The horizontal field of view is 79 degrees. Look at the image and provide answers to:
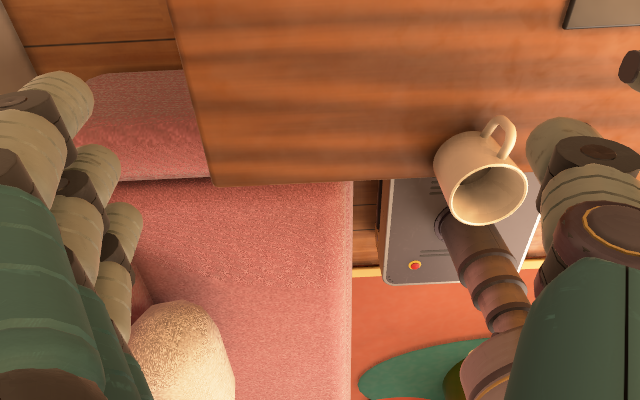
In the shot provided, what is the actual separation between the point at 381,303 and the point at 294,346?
75.2 centimetres

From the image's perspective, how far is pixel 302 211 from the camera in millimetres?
1020

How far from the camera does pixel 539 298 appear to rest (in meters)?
0.115

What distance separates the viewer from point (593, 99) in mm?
477

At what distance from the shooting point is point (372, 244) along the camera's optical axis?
1790 millimetres

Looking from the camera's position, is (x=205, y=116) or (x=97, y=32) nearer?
(x=205, y=116)

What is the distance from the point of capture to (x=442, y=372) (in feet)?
7.934

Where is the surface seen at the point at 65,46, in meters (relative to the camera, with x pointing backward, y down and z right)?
(-1.233, -0.484, -0.802)

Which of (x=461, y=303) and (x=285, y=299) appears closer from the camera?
(x=285, y=299)

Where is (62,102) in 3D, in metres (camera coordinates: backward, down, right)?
(-0.158, -0.039, -0.104)

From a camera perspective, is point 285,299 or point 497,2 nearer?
point 497,2

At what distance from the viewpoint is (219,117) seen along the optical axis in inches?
18.84

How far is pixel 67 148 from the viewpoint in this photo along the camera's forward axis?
15.4 cm

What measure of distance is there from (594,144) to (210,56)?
15.10 inches

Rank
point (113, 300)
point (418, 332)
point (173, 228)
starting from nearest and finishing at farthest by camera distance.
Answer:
point (113, 300), point (173, 228), point (418, 332)

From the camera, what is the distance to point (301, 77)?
1.480ft

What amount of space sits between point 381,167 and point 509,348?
0.558m

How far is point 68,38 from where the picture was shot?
1.219 meters

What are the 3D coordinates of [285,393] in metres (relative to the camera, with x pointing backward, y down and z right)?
(-1.594, 0.788, -0.141)

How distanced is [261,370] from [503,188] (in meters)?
1.273

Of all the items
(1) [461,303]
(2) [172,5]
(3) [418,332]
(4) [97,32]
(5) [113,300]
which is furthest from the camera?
(3) [418,332]

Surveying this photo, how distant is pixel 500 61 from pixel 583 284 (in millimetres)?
409

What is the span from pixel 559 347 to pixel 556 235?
0.048 meters
